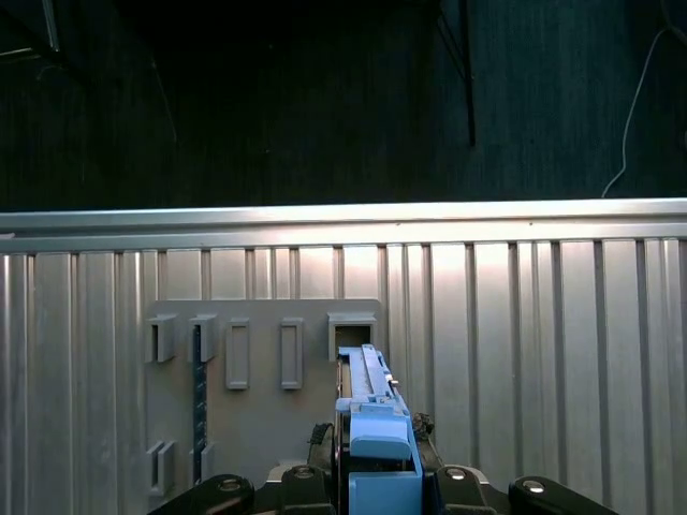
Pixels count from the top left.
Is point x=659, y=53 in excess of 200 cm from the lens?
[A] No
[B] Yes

A

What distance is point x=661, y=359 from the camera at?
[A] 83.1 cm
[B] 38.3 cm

B

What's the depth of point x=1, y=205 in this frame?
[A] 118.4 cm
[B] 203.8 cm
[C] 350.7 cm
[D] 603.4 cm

A

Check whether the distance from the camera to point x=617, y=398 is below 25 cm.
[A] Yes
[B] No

B

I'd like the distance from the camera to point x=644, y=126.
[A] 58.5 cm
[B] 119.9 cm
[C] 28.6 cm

B

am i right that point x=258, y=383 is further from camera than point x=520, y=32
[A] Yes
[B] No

B

